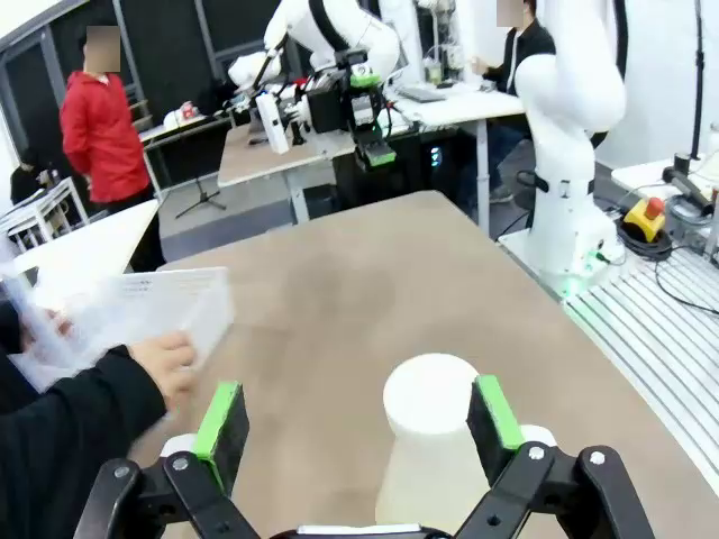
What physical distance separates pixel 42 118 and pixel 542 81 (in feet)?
15.845

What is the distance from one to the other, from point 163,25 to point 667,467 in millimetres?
4500

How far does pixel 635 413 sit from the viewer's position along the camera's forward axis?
0.317 m

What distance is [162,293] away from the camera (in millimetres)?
590

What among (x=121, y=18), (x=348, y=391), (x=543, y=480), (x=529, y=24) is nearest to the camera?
(x=543, y=480)

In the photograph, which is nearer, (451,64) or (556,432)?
(556,432)

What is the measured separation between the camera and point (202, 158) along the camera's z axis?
3937 millimetres

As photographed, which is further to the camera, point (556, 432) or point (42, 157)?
point (42, 157)

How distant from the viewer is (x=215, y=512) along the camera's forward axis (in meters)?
0.075

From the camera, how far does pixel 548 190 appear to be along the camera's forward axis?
649 mm

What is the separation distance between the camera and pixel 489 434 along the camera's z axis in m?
0.114

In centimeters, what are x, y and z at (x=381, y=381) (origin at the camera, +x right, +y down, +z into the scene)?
(2.6, 11.1, 42.5)

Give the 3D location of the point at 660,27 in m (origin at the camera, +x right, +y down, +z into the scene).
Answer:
(1.928, -1.596, 1.695)

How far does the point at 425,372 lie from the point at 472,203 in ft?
7.644

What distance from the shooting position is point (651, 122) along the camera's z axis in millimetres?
2141

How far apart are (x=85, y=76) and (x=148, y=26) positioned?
2.500 meters

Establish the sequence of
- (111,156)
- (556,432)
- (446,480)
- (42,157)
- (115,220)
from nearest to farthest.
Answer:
(446,480), (556,432), (115,220), (111,156), (42,157)

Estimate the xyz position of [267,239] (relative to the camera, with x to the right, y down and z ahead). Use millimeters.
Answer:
(-170, -72, 757)

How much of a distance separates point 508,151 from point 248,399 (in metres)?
2.173

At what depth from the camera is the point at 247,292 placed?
0.619 m

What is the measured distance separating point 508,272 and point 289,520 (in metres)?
0.420

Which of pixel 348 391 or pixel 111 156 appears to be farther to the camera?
pixel 111 156

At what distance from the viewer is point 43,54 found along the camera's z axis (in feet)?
9.443
